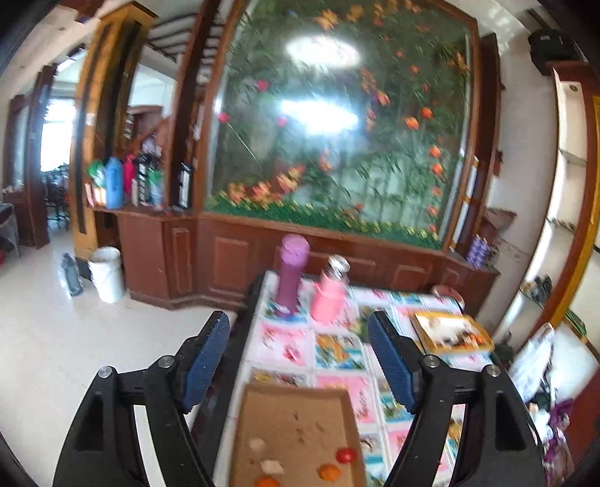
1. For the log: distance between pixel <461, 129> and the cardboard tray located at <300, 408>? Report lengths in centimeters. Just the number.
189.0
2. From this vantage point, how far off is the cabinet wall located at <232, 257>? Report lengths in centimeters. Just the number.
152.6
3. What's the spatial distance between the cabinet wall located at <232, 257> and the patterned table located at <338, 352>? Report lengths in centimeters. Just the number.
114.9
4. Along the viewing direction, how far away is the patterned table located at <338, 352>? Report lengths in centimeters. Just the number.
53.4
